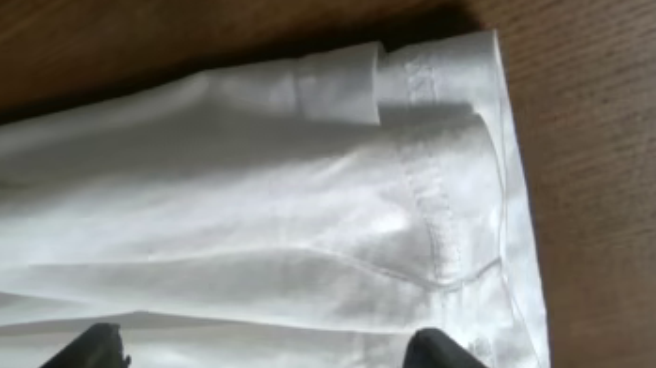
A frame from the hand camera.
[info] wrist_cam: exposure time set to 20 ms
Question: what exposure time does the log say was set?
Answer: 20 ms

Question: The shirt at column 230, row 230 — depth?
Answer: 0.166 m

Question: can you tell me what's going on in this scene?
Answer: a piece of white fabric with stitched hems and some folds is lying on a brown wood-grain surface. two dark gripper tips poke in at the bottom edge, spread apart from each other.

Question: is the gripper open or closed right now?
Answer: open

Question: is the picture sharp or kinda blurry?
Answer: a bit soft and blurry

Question: How far to the side of the end effector does the shirt at column 230, row 230 lie?
Answer: Left by 0.009 m

